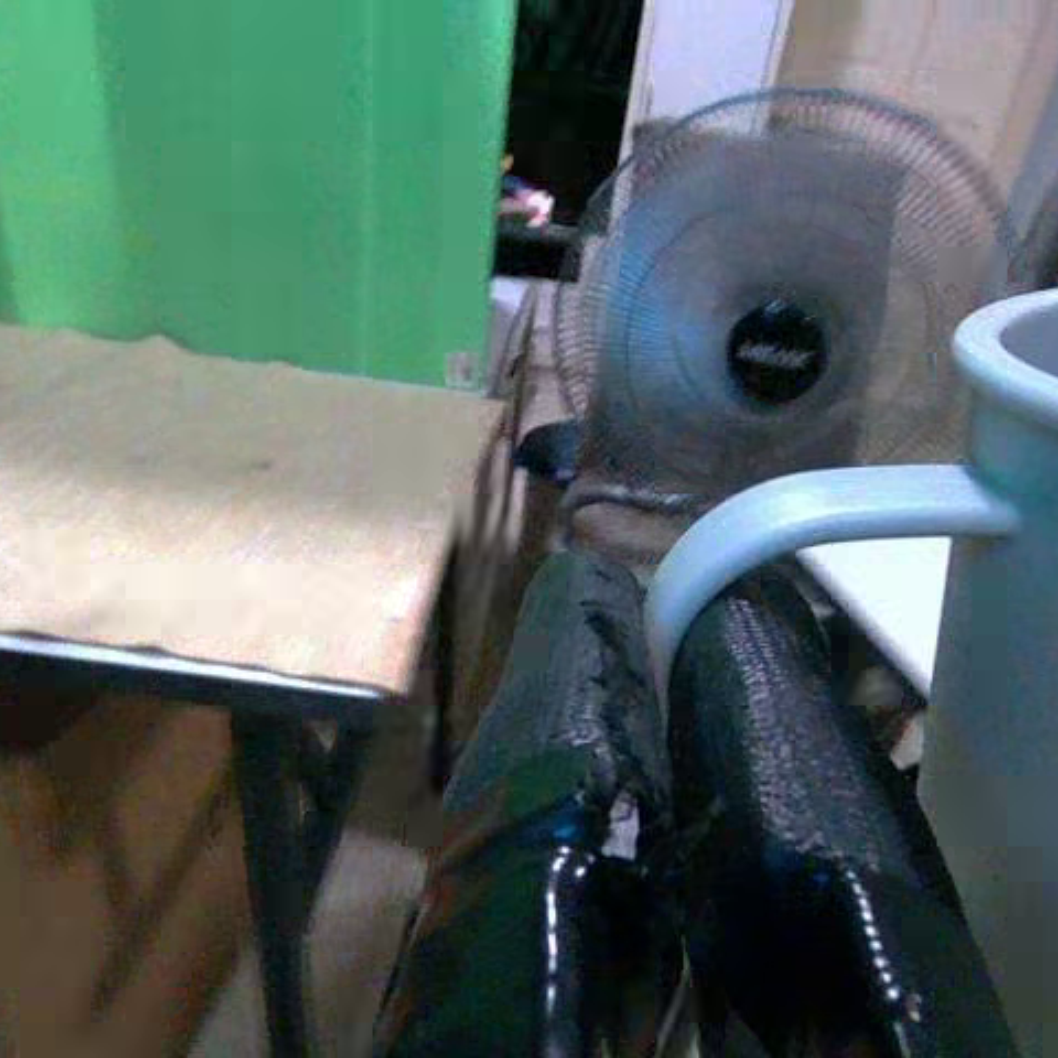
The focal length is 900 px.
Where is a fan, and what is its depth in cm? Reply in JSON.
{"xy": [783, 263], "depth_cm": 77.6}
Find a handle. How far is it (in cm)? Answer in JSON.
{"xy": [783, 516], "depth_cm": 8.0}
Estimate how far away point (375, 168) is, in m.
0.55
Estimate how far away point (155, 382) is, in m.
0.56
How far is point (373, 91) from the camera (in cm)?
52.9
